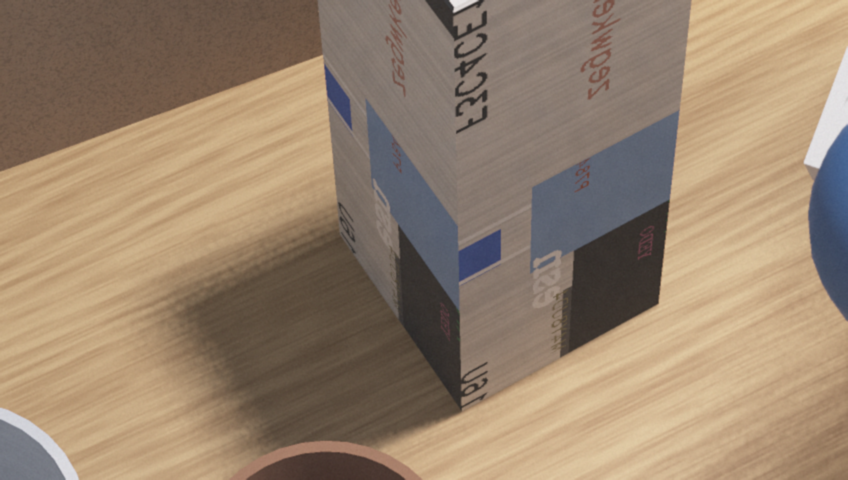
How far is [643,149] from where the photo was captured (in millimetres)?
707

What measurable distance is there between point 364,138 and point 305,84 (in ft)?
0.373

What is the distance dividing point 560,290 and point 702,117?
107 millimetres

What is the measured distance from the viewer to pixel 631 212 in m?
0.732

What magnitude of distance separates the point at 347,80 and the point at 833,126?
0.325 meters

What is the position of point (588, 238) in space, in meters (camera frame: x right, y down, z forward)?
(0.046, 0.000, 0.730)

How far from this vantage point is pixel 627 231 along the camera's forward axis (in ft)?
2.429

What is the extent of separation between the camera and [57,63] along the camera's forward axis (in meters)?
0.788

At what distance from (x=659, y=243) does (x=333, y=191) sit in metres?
0.113

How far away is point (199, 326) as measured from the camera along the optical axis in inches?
31.12

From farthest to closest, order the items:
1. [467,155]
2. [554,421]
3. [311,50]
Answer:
[311,50] > [554,421] > [467,155]

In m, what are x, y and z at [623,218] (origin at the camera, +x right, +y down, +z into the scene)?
(0.056, -0.006, 0.733)

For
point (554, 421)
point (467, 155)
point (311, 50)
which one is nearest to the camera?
point (467, 155)

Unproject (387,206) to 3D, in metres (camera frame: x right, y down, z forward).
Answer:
(-0.010, -0.009, 0.738)

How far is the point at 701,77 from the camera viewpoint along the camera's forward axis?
32.82 inches

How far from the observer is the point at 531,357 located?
0.770 meters

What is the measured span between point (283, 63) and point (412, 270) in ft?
0.387

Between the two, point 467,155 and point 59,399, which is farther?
point 59,399

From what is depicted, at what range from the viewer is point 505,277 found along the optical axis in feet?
2.366

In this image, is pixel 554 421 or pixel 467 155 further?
pixel 554 421

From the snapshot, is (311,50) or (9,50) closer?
(9,50)

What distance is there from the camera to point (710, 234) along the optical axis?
80.3 centimetres

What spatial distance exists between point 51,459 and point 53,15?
154 mm
